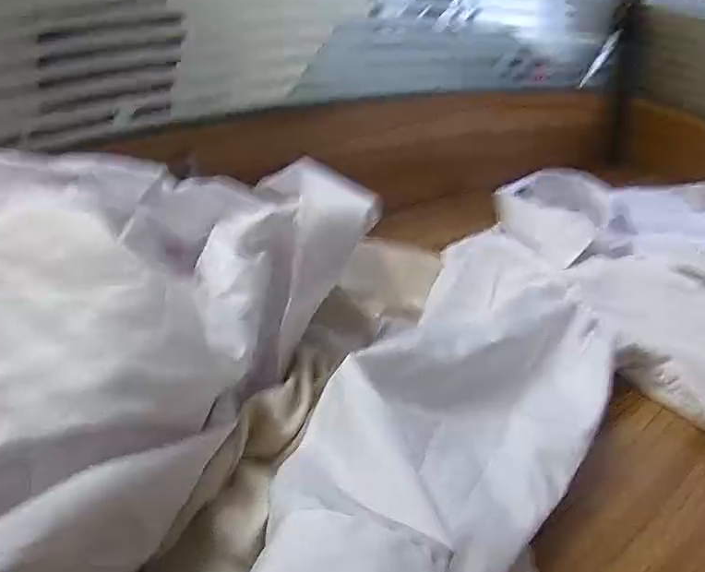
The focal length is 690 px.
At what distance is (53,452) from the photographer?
0.834 feet

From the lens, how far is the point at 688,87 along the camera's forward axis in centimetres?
100.5

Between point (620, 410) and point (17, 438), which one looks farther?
point (620, 410)

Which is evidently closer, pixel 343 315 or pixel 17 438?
pixel 17 438

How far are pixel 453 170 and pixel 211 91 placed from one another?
0.357 meters

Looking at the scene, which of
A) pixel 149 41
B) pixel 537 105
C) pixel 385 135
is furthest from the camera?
pixel 537 105

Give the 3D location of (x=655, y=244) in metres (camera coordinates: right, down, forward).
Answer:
(0.369, -0.064, 0.784)

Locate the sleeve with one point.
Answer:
(422, 439)

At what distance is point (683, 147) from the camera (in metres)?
1.033

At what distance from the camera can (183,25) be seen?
0.599 metres

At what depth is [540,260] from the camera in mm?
626

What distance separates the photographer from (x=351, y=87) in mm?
750

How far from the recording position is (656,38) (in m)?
1.019

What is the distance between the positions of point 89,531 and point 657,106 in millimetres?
1099

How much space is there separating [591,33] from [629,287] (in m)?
0.538

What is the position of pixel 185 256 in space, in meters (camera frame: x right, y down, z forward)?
(-0.106, -0.021, 0.436)

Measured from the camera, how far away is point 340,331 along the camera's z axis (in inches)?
18.93

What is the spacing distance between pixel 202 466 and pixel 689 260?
65.5 cm
